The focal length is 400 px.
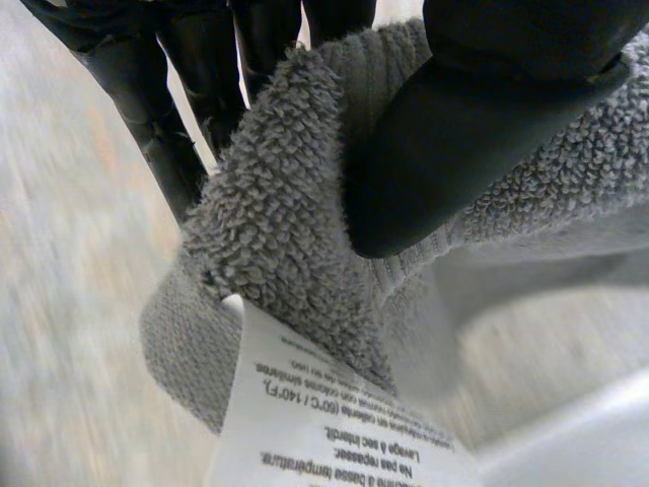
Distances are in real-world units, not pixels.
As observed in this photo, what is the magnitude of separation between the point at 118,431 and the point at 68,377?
0.308 ft

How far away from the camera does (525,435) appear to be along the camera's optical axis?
1.842 feet

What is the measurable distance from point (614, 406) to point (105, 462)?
2.243 feet

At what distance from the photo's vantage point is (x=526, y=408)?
580 millimetres

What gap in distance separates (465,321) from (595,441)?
8.21 inches

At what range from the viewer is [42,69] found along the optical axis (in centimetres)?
56.6

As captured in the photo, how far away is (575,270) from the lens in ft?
2.05

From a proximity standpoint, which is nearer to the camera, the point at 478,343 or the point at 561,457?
the point at 561,457

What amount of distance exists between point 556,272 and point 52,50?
827 mm

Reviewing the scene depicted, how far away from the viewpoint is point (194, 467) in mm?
508

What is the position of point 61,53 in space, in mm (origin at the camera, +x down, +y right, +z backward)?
(-282, -384, -574)

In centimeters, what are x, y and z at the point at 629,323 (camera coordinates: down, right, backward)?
(12.1, 48.0, -62.3)

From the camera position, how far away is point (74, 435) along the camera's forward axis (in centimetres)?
49.6

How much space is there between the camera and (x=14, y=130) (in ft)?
1.79

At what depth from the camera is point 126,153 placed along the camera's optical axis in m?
0.56

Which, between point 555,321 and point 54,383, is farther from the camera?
point 555,321

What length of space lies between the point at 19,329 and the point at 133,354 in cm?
14.6

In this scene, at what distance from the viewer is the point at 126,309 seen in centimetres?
52.8

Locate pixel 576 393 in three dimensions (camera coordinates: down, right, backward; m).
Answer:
(0.220, 0.377, -0.593)

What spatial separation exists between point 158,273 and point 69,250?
0.398 feet
